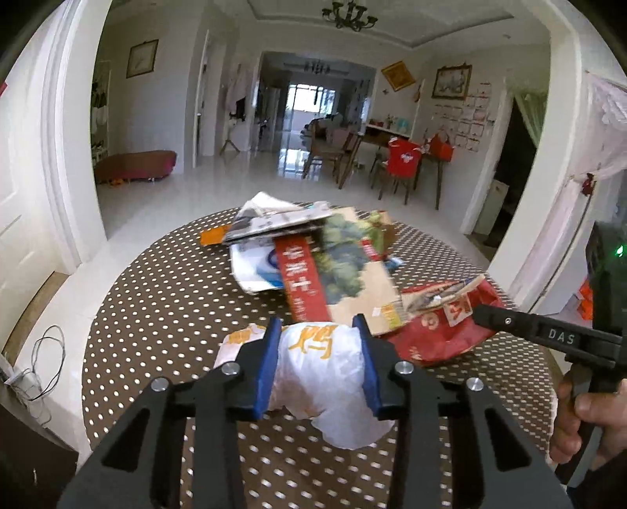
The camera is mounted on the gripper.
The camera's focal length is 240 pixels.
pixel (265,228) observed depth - 0.23 m
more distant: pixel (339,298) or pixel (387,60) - pixel (387,60)
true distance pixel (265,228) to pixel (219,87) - 4.29 m
